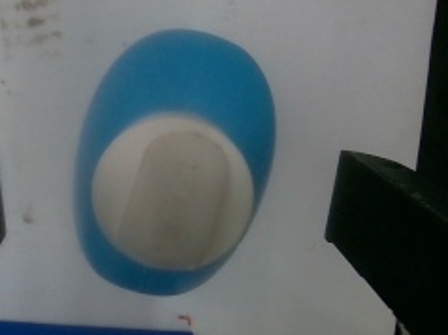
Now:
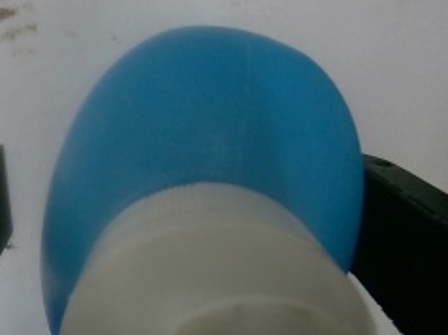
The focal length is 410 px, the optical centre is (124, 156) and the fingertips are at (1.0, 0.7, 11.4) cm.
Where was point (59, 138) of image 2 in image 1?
[75, 128]
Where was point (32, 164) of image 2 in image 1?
[52, 150]
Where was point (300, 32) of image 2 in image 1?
[277, 44]
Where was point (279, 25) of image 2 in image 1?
[261, 37]
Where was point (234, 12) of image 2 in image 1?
[224, 25]
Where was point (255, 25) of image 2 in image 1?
[241, 36]
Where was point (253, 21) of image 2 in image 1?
[239, 33]
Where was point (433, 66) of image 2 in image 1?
[390, 75]
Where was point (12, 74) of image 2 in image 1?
[38, 73]
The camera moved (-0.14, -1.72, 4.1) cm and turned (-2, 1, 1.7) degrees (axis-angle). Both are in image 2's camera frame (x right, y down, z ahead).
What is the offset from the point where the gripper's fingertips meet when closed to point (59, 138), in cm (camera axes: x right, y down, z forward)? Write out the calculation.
Same point in image 1: (75, 128)
Lens distortion: small
With the camera's turn undone = (75, 128) rotated by (2, -1, -1.7) degrees = (67, 115)
Disparity in y = 115 - 138 = -23 px
Pixels from centre = 115 - 156 = -41 px
Depth = (focal length × move down - pixels from centre × move ahead) / disparity = (410 × (-1.72) - (-41) × 4.1) / (-23) = (-705.2 - (-168.1)) / (-23) = -537.1 / (-23) = 23.4 cm
Right of the camera = (x - centre x) × depth / focal length = (59 - 124) × 23.4 / 410 = -3.7 cm
Down from the camera = (y - centre y) × depth / focal length = (138 - 156) × 23.4 / 410 = -1.0 cm
From the fingertips = (right, down, depth) - fingertips = (-3.7, -1.0, 23.4) - (1.0, 0.7, 11.4) = (-4.7, -1.7, 12.0) cm
Between the fingers? no
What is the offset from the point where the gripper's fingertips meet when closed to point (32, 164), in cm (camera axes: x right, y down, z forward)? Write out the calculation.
Same point in image 1: (52, 150)
Lens distortion: small
With the camera's turn undone = (52, 150) rotated by (2, -1, -1.7) degrees = (44, 138)
Disparity in y = 138 - 164 = -26 px
Pixels from centre = 138 - 156 = -18 px
Depth = (focal length × move down - pixels from centre × move ahead) / disparity = (410 × (-1.72) - (-18) × 4.1) / (-26) = (-705.2 - (-73.8)) / (-26) = -631.4 / (-26) = 24.3 cm
Right of the camera = (x - centre x) × depth / focal length = (32 - 124) × 24.3 / 410 = -5.5 cm
Down from the camera = (y - centre y) × depth / focal length = (164 - 156) × 24.3 / 410 = 0.5 cm
From the fingertips = (right, down, depth) - fingertips = (-5.5, 0.5, 24.3) - (1.0, 0.7, 11.4) = (-6.5, -0.2, 12.9) cm
Between the fingers? no
